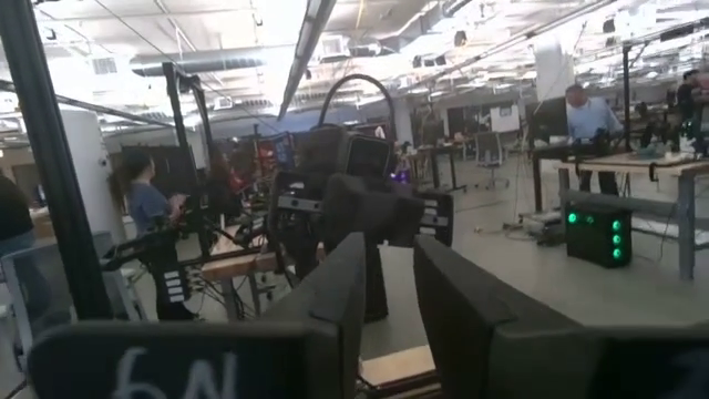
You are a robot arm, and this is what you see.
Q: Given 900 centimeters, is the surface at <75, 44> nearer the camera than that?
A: Yes
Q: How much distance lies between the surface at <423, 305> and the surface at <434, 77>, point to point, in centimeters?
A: Roughly 579.8 centimeters
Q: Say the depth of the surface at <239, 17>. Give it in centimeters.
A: Roughly 462.0 centimeters
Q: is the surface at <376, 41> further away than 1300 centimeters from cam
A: No
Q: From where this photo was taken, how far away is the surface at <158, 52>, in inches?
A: Roughly 185.3 inches
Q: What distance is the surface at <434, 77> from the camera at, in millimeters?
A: Roughly 5450 millimeters
